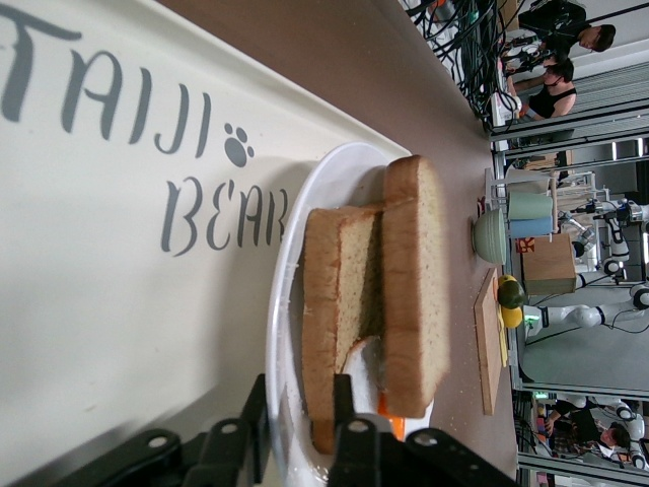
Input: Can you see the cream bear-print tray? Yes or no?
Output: Yes.
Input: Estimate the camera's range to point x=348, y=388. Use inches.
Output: Approx. 5.8 inches.
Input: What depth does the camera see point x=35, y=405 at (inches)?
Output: Approx. 4.0 inches.
